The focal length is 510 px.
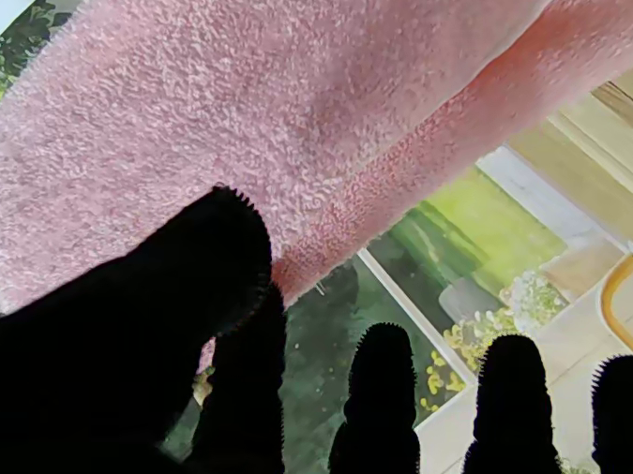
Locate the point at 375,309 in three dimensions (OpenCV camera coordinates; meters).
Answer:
(0.071, 0.087, 0.611)

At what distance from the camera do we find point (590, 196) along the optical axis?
19.14 inches

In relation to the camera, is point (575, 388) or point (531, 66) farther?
point (575, 388)

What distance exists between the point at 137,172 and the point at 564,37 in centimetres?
13.6

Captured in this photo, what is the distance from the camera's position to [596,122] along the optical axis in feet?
1.232

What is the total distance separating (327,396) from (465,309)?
0.601 ft

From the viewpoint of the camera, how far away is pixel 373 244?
656 mm

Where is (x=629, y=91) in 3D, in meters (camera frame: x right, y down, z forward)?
(0.202, -0.094, 0.332)

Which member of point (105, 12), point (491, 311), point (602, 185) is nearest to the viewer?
point (105, 12)

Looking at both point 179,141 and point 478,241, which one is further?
point 478,241

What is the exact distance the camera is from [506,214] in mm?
619

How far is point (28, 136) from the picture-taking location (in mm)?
154

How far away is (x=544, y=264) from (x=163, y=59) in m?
0.531

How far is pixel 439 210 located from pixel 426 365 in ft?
0.659

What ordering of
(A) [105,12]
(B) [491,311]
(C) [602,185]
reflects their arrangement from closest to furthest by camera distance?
(A) [105,12], (C) [602,185], (B) [491,311]

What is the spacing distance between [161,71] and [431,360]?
48.2cm

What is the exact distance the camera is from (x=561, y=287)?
55.9cm

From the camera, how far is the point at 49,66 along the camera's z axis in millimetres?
147

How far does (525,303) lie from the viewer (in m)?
0.562

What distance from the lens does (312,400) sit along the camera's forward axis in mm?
579

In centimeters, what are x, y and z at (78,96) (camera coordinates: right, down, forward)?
(-6.9, -4.1, 14.9)

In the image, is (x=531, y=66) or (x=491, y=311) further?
(x=491, y=311)
